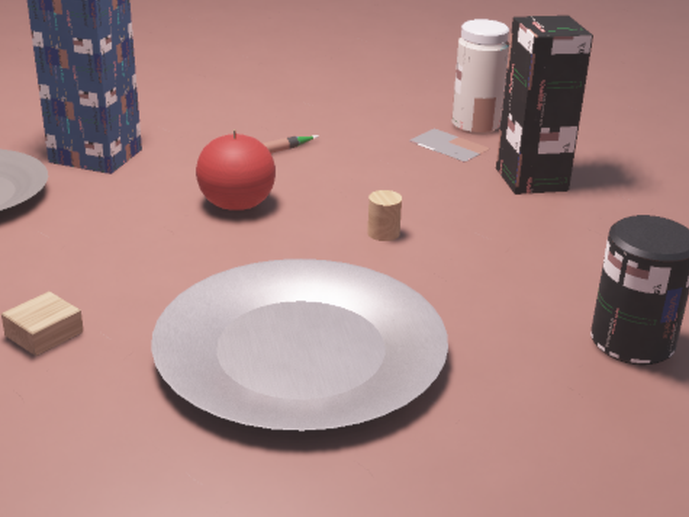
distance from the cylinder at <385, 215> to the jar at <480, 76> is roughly 303 millimetres
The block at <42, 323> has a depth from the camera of 845 millimetres.
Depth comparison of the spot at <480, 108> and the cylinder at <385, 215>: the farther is the spot at <480, 108>.
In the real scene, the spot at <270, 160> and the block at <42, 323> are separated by 313 millimetres, point to point.
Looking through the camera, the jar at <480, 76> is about 1224 millimetres away.
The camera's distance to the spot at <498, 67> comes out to 1223 millimetres.
